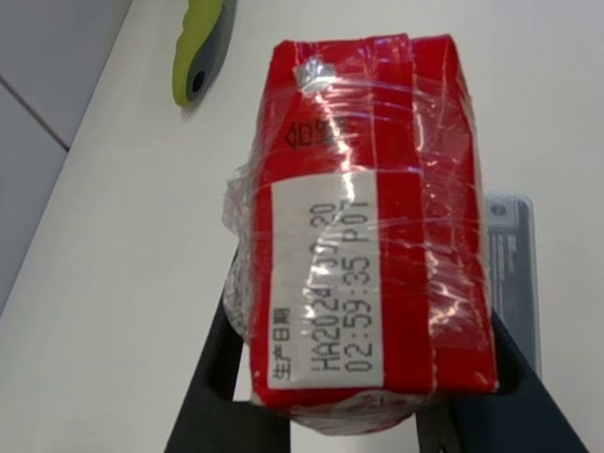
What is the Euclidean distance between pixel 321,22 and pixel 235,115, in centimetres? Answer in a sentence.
The segment joining pixel 321,22 and pixel 235,115 has a length of 9.4 cm.
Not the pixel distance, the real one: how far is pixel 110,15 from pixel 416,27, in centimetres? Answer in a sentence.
distance from pixel 110,15 to pixel 416,27 is roughly 23.0 cm
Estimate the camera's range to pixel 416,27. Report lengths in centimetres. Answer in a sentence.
Looking through the camera, pixel 416,27 is about 38.2 cm away.
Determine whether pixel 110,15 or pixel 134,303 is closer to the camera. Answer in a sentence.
Of pixel 110,15 and pixel 134,303, the camera is closer to pixel 134,303.
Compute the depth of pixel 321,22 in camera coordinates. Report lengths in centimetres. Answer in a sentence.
The scene depth at pixel 321,22 is 40.3 cm.
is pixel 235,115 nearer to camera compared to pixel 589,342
no
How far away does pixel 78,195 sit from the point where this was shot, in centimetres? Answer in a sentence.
The estimated depth of pixel 78,195 from the camera is 37.8 cm.
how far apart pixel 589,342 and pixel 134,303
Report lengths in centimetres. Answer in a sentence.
The straight-line distance between pixel 589,342 and pixel 134,303 is 25.0 cm.
